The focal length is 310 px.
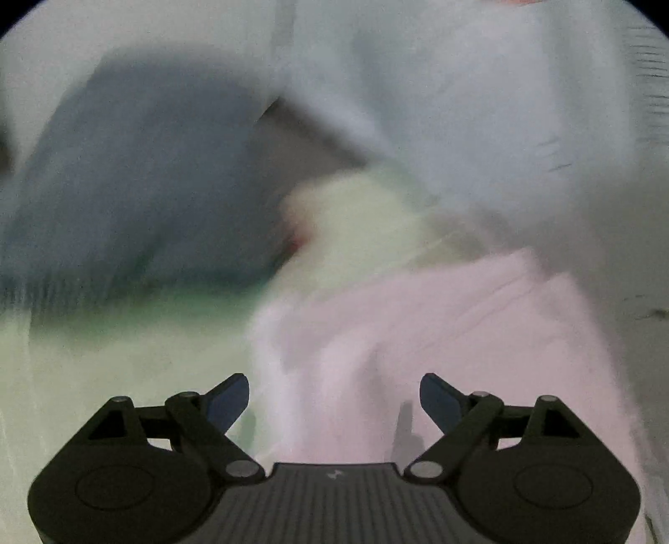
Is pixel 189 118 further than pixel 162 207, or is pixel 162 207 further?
pixel 189 118

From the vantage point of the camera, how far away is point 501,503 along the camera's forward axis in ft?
0.148

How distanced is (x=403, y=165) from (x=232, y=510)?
32.4cm

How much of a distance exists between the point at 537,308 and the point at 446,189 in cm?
14.4

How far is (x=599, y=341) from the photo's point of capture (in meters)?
0.225

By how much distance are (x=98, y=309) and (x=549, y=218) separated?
0.381m

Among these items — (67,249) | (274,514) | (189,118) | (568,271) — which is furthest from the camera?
(568,271)

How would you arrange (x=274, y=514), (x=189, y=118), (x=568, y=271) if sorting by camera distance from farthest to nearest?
(x=568, y=271), (x=189, y=118), (x=274, y=514)

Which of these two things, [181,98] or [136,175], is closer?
[136,175]

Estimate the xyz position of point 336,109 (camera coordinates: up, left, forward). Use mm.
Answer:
(232, -2, 331)

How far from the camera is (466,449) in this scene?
0.218 feet

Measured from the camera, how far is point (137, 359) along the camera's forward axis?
18.1 cm

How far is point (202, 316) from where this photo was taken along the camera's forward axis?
0.208 metres

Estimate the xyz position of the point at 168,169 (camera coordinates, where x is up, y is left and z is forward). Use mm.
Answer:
(86, 107, 170)

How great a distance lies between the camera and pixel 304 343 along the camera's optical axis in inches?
8.45

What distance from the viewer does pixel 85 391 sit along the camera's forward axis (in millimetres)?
159

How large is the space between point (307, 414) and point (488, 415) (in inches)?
5.11

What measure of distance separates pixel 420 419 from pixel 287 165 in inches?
10.89

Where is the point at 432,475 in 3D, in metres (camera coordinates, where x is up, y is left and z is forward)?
(-0.036, -0.020, 0.058)

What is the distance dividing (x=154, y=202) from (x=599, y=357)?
0.392 meters

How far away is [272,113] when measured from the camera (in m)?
0.370

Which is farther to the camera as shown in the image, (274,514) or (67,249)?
(67,249)

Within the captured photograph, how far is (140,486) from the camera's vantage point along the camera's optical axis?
4.7 cm
